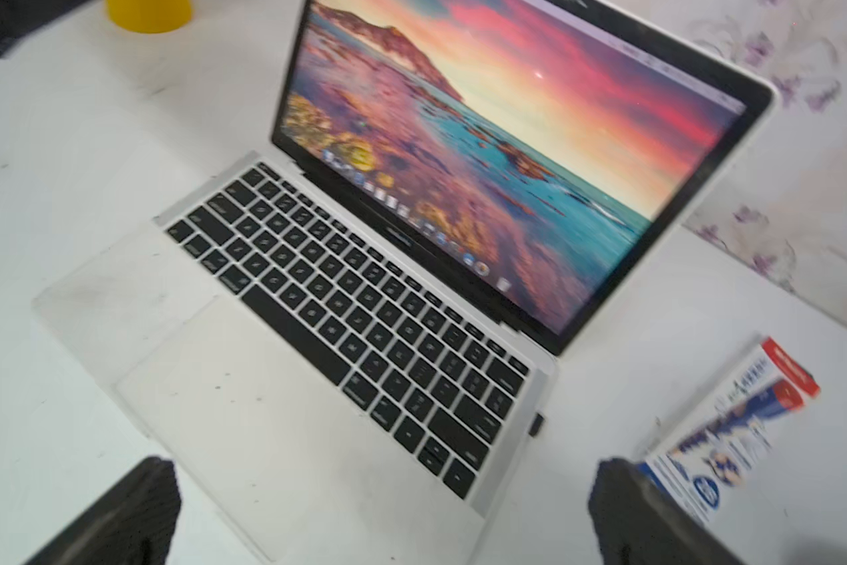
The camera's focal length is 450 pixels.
How far is the laptop at pixel <217, 369> in front of your fingers, counting only the gripper's forward direction? 15.8 centimeters
How far must the fingertips go to be at the plugged-in wireless mouse receiver at pixel <536, 423>? 25.1 centimeters
How far sideways must you move the gripper to be aligned with the laptop at pixel <217, 369>? left: 10.5 centimeters
